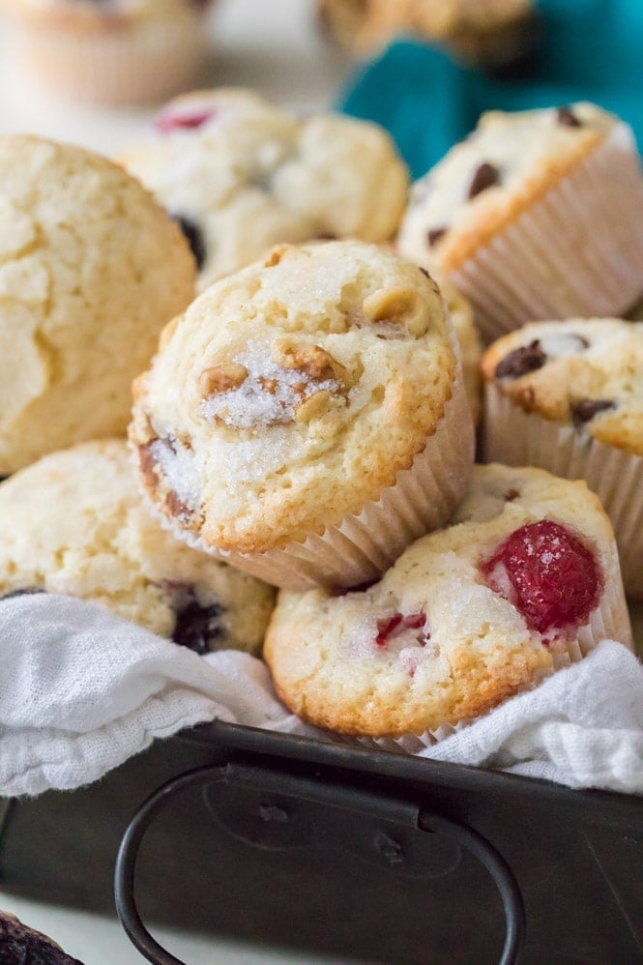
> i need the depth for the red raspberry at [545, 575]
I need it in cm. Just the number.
28.6
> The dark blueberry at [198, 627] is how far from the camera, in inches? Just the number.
12.7
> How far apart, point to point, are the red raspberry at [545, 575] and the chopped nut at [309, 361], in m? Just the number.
0.059
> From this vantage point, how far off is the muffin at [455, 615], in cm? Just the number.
28.9
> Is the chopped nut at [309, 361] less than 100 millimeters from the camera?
No
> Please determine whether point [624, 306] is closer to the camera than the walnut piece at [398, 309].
No
